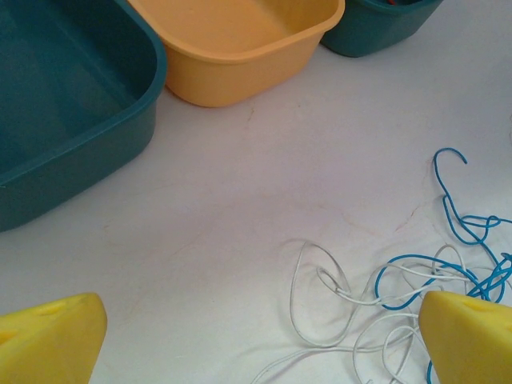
Query: If the dark teal bin located at [372, 26] were picked up and set down at the teal tray located at [84, 64], which way would it have moved across the image: left or right? Return JSON.
Result: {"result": "left"}
Query: Would the gripper have to move left to line up with the orange bin located at [206, 70]? Return JSON.
Result: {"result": true}
Query: what vertical direction in the picture gets the gripper away from the teal tray located at [84, 64], down or up? Return JSON.
Result: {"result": "down"}
